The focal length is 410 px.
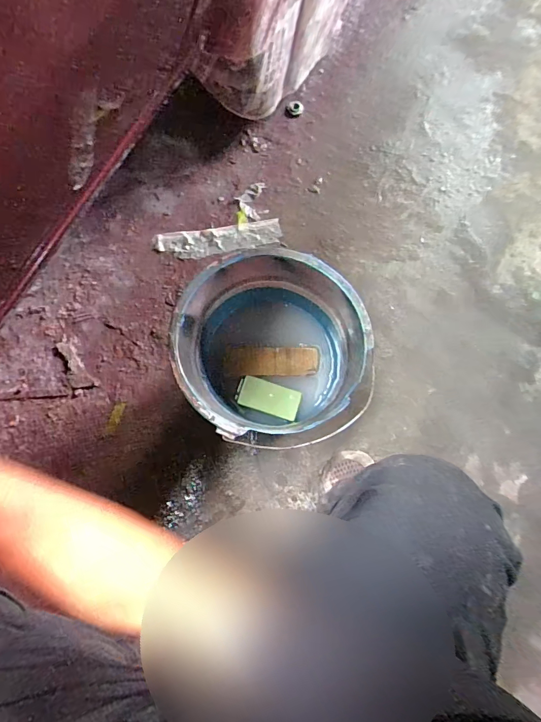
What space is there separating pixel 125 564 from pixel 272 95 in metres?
0.792

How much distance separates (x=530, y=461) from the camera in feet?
1.966

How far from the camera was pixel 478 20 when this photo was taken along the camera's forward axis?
841 millimetres

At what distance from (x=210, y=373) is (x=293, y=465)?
0.222 meters

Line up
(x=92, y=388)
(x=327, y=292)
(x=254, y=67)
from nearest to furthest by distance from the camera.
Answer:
(x=327, y=292), (x=254, y=67), (x=92, y=388)

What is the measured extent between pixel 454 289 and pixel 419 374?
15.9 centimetres

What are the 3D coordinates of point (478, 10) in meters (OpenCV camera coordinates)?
(0.434, -0.729, 0.845)

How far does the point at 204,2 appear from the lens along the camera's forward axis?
0.488m

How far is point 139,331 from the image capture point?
31.04 inches

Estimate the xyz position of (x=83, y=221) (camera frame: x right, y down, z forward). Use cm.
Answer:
(-37.0, -27.7, 80.3)

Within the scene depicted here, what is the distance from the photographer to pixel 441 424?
0.672 meters

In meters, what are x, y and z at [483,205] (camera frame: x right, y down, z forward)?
(0.453, -0.329, 0.861)

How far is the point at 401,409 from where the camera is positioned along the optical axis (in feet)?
2.215

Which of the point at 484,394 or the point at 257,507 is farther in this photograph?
the point at 257,507

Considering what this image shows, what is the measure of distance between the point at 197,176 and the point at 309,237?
259 millimetres

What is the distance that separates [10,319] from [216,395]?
456 millimetres

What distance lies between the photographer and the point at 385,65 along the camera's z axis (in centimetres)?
85.7

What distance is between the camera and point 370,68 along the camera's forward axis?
85.7 centimetres

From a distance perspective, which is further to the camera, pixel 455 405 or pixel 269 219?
pixel 269 219

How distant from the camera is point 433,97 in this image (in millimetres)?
829

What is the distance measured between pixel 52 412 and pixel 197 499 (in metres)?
0.317

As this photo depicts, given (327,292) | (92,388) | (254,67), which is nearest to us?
(327,292)

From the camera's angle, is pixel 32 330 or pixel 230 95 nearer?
pixel 230 95
